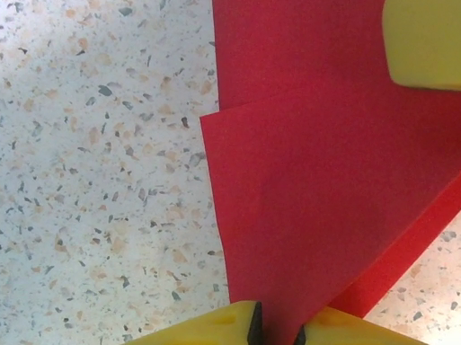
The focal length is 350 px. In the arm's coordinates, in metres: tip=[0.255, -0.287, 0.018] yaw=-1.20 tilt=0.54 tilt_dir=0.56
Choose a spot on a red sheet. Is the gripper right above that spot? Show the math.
Red sheet: at (341, 167)
Where the gripper would land: (277, 318)
Error right in the picture ≈ 0.017 m
Error up in the picture ≈ 0.041 m
Picture right, in the arm's axes = (cos(yaw), sin(yaw)) = (cos(-1.20), sin(-1.20)) = (0.362, -0.932)
Picture up, in the arm's axes = (-sin(yaw), cos(yaw)) = (0.932, 0.362)
Move = error right * picture right + error up * picture up = 0.017 * (0.362, -0.932) + 0.041 * (0.932, 0.362) = (0.044, -0.001) m
Target = tip + move = (0.255, -0.287) + (0.044, -0.001) = (0.299, -0.288) m
Distance to move = sqrt(0.044^2 + (-0.001)^2) = 0.044 m
Lined up (within 0.02 m)? 0.044 >= 0.02, so no
